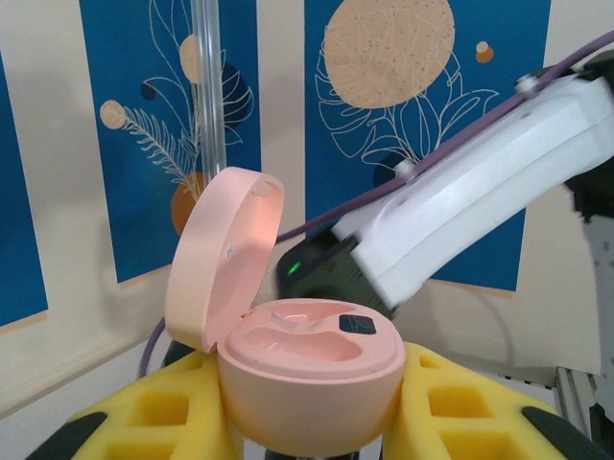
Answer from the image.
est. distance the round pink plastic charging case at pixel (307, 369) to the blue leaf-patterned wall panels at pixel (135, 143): 0.757 metres
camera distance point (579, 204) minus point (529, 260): -0.340 metres
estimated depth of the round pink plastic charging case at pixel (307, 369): 0.063 metres
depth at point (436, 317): 0.732 metres
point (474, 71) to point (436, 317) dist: 0.449 metres
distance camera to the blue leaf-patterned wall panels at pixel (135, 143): 0.718 metres
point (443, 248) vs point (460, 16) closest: point (443, 248)
